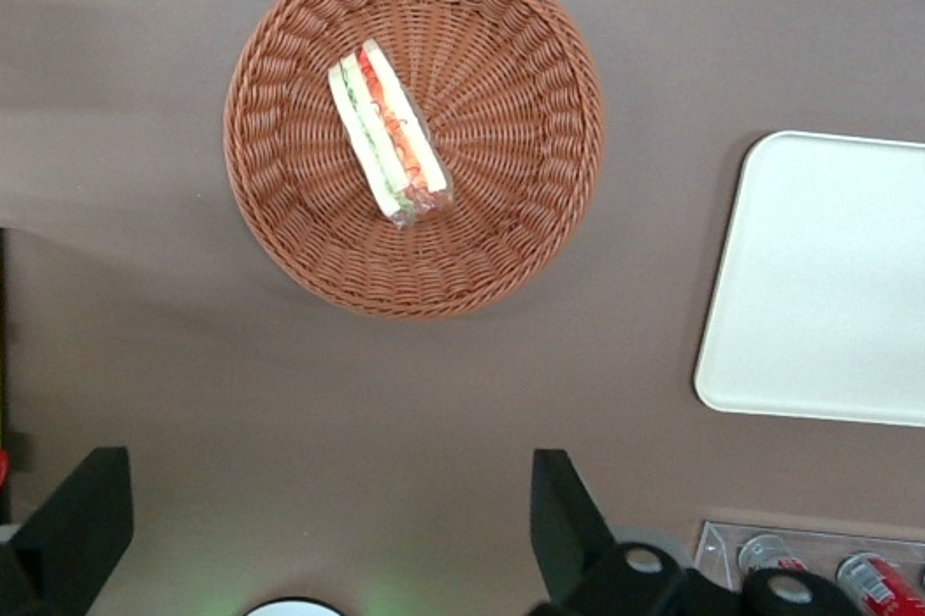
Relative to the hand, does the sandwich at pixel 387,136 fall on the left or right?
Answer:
Right
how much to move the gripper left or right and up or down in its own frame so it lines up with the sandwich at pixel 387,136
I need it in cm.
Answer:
Right by 1.4 centimetres, up by 7.2 centimetres
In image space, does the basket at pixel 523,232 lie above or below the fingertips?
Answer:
Above
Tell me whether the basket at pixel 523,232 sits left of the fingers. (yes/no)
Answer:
No
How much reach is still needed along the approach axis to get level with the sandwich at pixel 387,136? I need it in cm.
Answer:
33.5 centimetres
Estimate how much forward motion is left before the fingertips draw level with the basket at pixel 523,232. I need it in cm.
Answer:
40.9 centimetres
